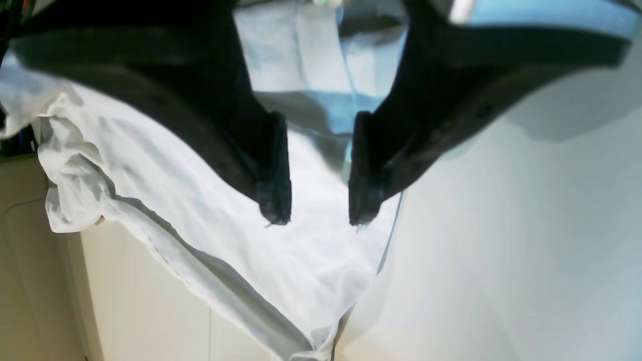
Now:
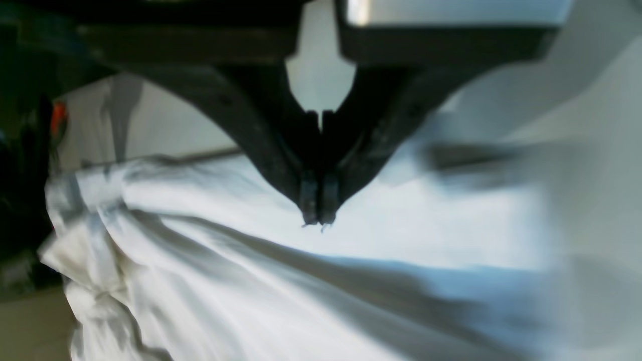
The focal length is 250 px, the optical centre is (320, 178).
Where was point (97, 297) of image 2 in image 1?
[71, 160]
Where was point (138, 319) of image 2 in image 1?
[113, 178]
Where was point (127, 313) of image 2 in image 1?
[102, 174]
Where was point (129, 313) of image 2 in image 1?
[104, 174]
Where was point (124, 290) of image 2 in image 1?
[96, 154]
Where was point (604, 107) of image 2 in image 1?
out of view
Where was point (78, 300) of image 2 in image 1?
[52, 164]
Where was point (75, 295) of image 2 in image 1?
[49, 160]
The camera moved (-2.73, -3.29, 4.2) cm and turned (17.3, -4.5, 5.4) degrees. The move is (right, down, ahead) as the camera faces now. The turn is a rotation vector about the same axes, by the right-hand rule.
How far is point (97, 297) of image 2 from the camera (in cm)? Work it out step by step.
Same point in image 1: (71, 160)
Lens distortion: too large to triangulate
Depth ~ 37.7 cm
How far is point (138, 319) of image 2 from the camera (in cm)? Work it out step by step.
Same point in image 1: (113, 178)
Lens distortion: too large to triangulate
Depth ~ 33.8 cm
